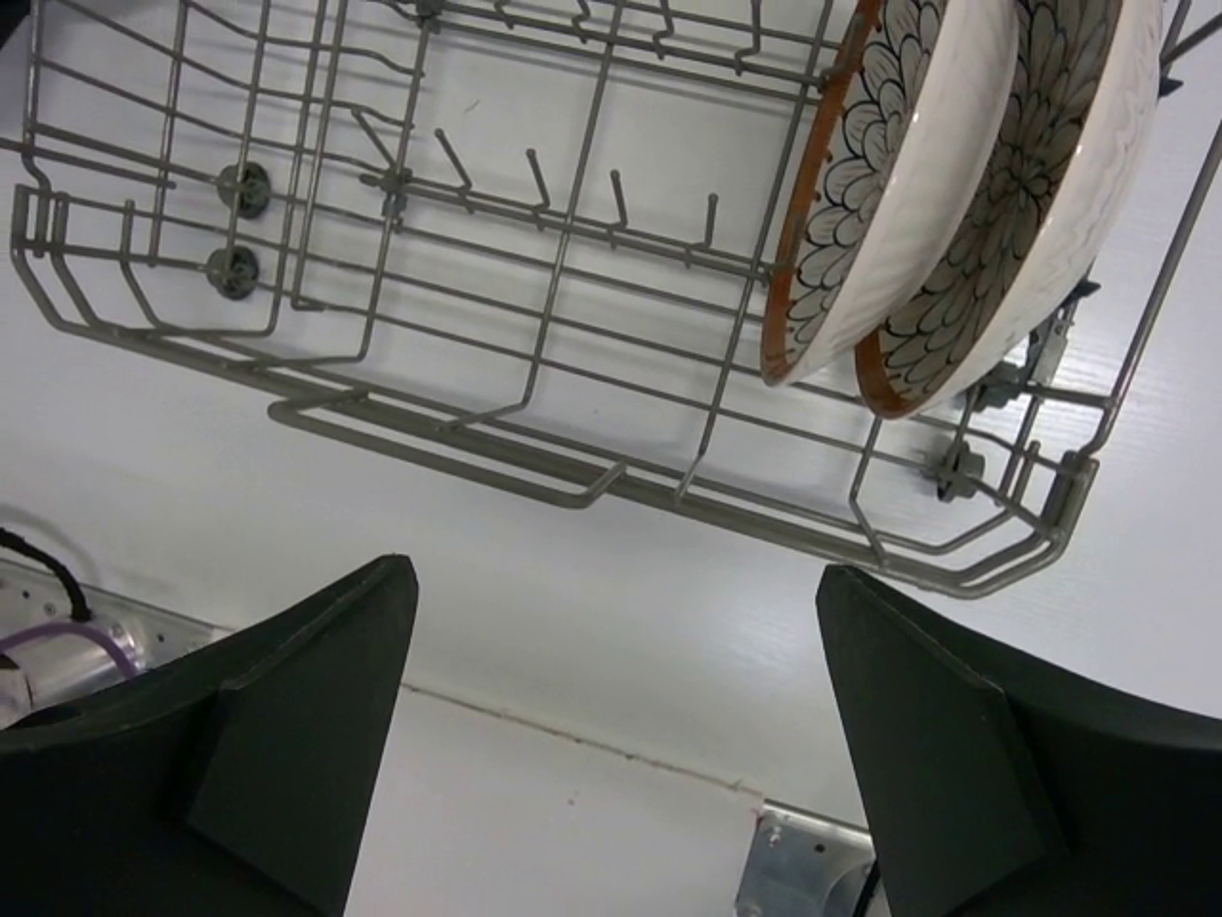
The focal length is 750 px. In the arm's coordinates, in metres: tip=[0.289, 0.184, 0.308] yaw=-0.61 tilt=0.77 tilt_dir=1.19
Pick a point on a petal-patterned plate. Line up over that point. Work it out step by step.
Petal-patterned plate: at (957, 62)
Spot straight below the gripper: (724, 449)
Error right in the picture ≈ 0.080 m
Error up in the picture ≈ 0.129 m
Picture right, in the arm's axes = (cos(yaw), sin(yaw)) = (cos(-0.61), sin(-0.61)) = (0.820, -0.573)
Picture up, in the arm's axes = (-sin(yaw), cos(yaw)) = (0.573, 0.820)
Move = error right × picture right + error up × picture up = 0.080 × (0.820, -0.573) + 0.129 × (0.573, 0.820) = (0.140, 0.060) m
Target = tip + move = (0.289, 0.184) + (0.140, 0.060) = (0.429, 0.244) m
Distance to move = √(0.140² + 0.060²) = 0.152 m
Already lined up (within 0.02 m)? 0.152 ≥ 0.02, so no
